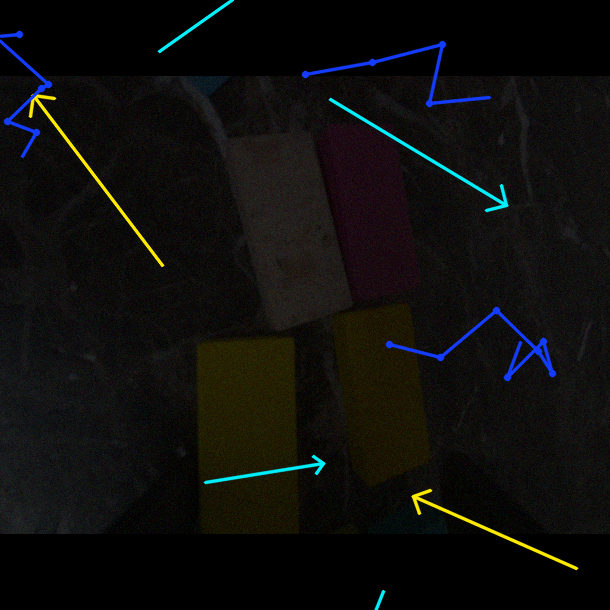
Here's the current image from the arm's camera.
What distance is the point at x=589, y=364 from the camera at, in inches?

approx. 6.5 in

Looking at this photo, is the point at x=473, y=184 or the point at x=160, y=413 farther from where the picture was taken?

the point at x=473, y=184

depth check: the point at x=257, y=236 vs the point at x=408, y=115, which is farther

the point at x=408, y=115

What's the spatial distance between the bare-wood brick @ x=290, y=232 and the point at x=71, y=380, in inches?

approx. 3.1 in

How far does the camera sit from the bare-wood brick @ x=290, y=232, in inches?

approx. 4.0 in

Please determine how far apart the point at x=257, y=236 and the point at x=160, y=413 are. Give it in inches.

approx. 2.5 in

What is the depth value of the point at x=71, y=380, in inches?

approx. 3.7 in

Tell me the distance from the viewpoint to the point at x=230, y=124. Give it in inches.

approx. 4.3 in

